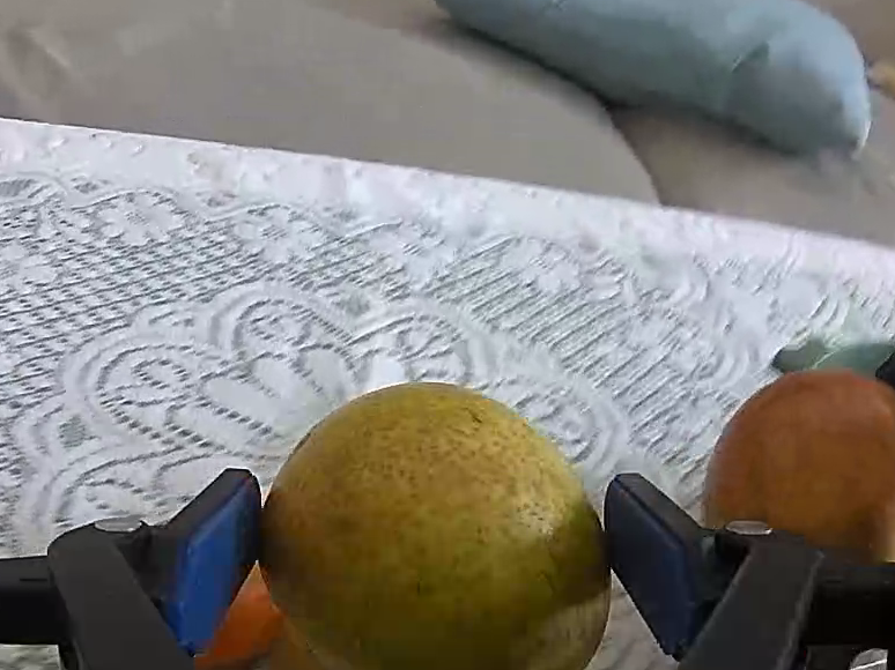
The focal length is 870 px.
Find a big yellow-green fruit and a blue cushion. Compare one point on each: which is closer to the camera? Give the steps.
Big yellow-green fruit: pixel (433, 541), depth: about 13.1 cm
Blue cushion: pixel (644, 30), depth: about 77.0 cm
Depths: 13.1 < 77.0
Closer: big yellow-green fruit
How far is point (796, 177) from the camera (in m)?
0.755
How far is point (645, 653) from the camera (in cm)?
27.4
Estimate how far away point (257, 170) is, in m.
0.527
